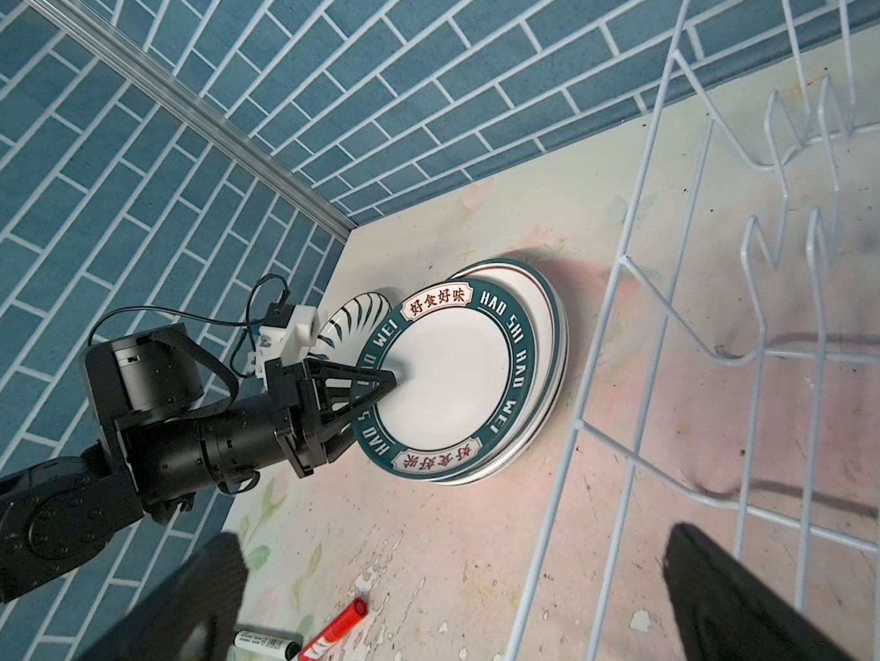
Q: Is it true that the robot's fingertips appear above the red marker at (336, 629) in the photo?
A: Yes.
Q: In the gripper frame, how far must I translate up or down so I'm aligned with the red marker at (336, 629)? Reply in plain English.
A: A correction of 31.4cm down.
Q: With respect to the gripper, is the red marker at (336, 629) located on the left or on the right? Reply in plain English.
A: From what I can see, left.
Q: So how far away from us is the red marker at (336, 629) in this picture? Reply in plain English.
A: It's roughly 37.2cm from the lens.
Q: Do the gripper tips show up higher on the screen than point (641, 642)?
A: Yes.
